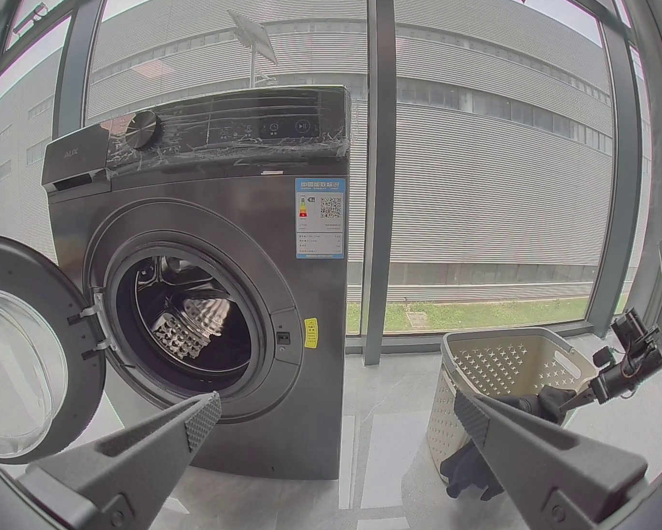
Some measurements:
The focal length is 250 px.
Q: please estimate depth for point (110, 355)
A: 414 millimeters
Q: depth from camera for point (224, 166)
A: 307 millimeters
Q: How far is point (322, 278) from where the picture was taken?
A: 359 millimeters
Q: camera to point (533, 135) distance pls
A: 860 millimeters
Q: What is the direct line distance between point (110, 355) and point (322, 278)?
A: 505 millimeters
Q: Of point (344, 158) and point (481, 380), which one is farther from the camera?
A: point (481, 380)
